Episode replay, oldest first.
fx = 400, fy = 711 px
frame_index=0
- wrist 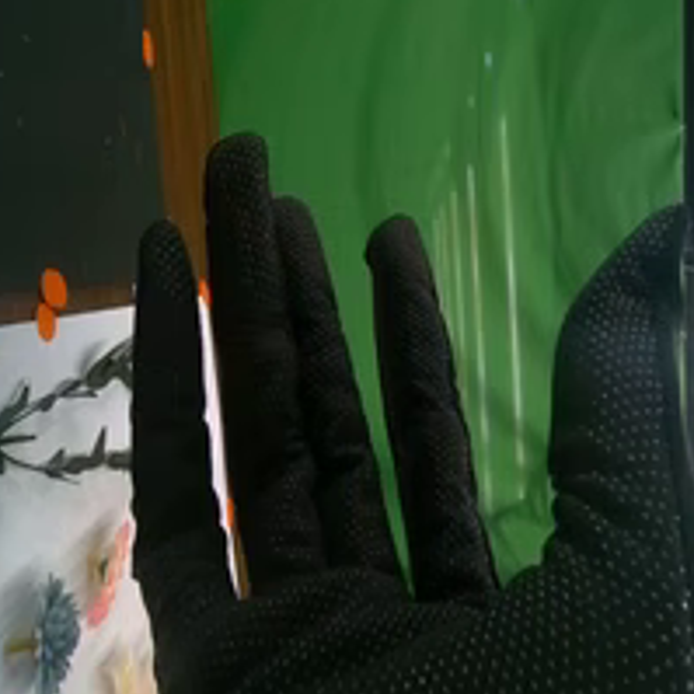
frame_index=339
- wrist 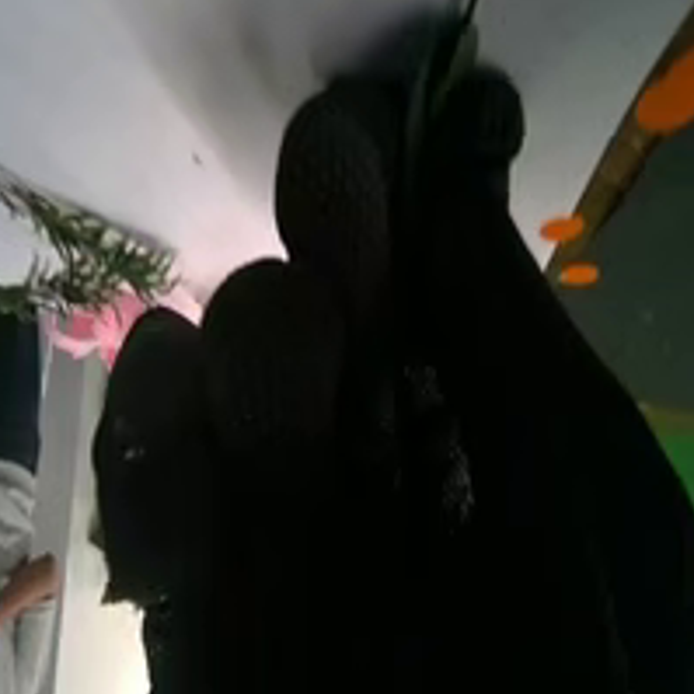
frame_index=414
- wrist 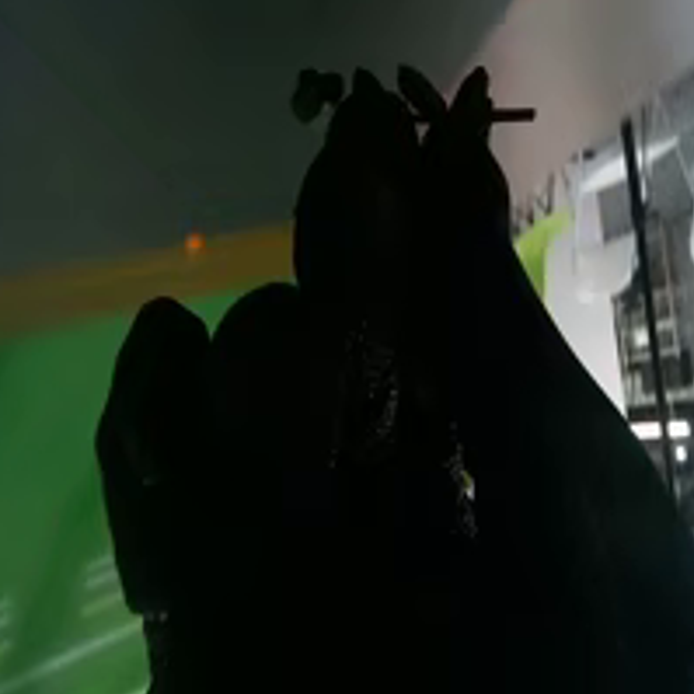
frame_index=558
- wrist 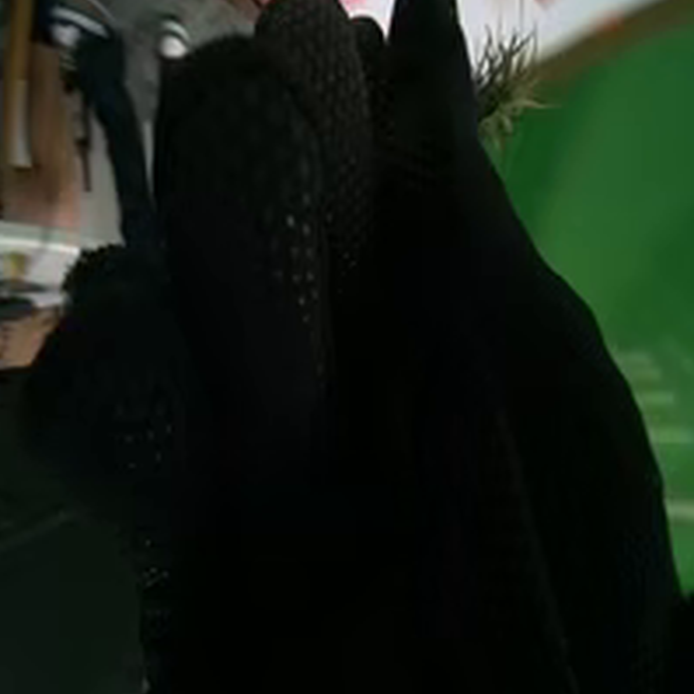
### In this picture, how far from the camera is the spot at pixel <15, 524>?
59.5 centimetres.

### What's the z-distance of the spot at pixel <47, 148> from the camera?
122.0 centimetres.

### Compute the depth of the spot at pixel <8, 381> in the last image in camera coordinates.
61.0 centimetres.

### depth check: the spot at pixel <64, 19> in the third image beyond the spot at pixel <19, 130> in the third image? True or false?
False.

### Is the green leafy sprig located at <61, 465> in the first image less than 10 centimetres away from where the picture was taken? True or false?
False.

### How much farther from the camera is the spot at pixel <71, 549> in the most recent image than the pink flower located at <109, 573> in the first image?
40.1 centimetres.

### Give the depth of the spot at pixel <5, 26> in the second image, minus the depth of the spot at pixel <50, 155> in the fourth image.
-113.7 centimetres.

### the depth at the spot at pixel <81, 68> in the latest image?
150.4 centimetres.

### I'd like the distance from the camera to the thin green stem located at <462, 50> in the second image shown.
8.2 centimetres.

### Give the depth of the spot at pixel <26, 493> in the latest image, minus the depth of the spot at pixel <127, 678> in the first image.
35.3 centimetres.

